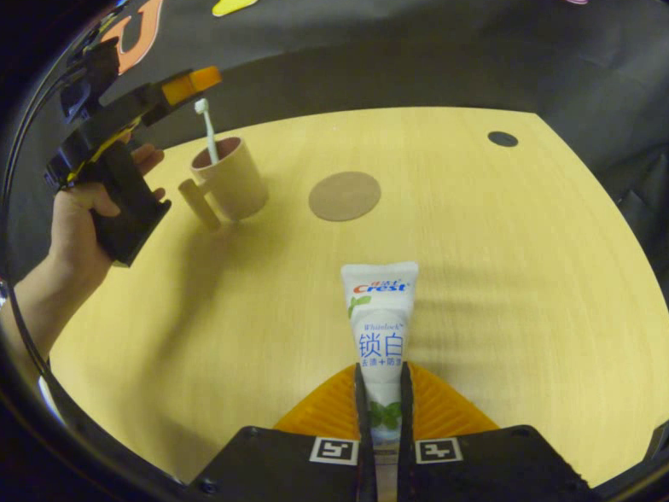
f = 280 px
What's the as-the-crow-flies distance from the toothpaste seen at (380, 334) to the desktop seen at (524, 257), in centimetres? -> The distance is about 19.8 centimetres.
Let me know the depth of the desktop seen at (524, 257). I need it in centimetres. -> I'd say 23.3 centimetres.
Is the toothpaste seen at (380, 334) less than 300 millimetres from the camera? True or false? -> True.
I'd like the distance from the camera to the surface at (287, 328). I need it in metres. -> Maybe 0.251 metres.
